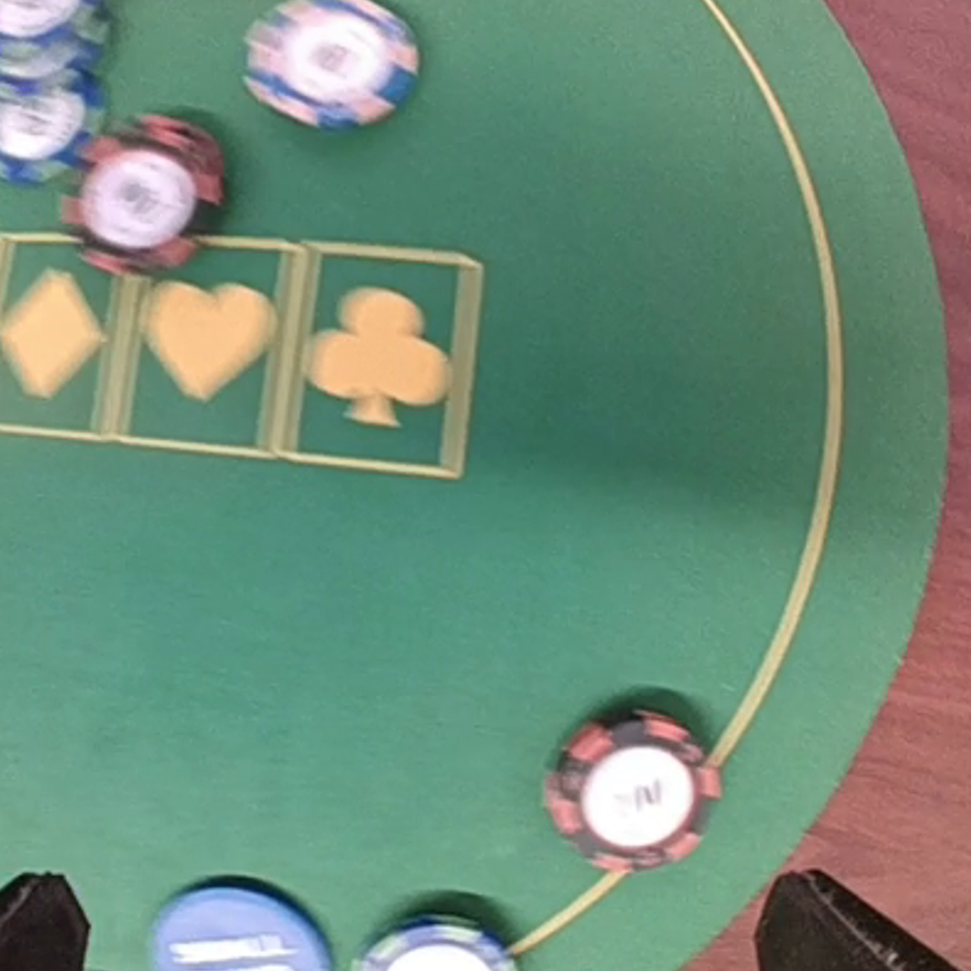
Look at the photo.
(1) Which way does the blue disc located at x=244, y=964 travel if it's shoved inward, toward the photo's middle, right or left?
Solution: Right
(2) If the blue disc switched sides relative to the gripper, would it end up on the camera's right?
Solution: Yes
